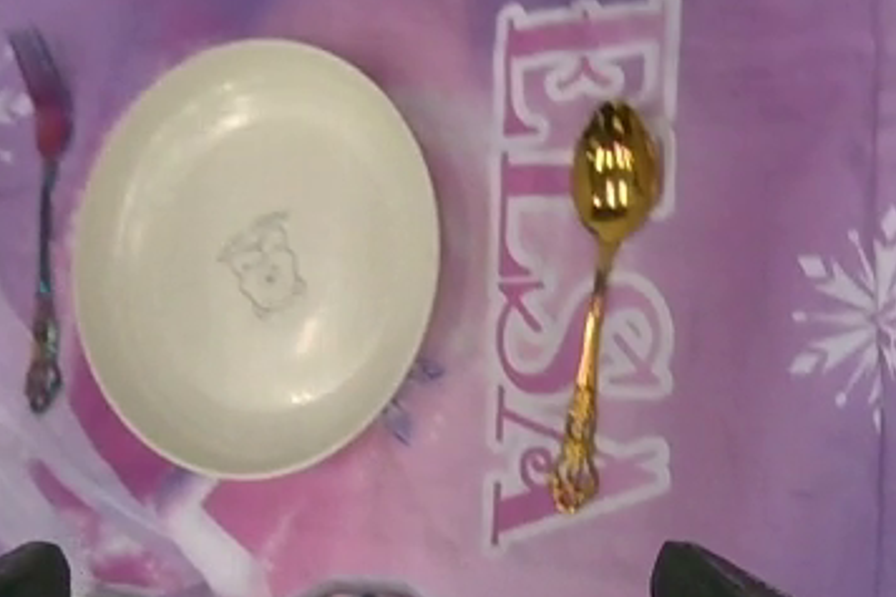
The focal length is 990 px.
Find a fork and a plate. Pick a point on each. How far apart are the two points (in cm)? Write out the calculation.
Fork: at (44, 84), depth ≈ 53.7 cm
Plate: at (257, 235), depth ≈ 47.1 cm
Difference across the image ≈ 15.8 cm
Depth difference = 53.7 - 47.1 = 6.6 cm
Total distance = √(difference across the image² + depth difference²) = √(15.8² + 6.6²) = 17.1 cm
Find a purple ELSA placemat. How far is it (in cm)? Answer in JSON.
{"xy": [821, 386], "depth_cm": 36.5}
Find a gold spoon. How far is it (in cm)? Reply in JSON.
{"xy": [615, 159], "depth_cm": 38.0}
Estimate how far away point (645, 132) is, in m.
0.384
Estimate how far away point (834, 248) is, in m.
0.362
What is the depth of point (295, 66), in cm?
44.0
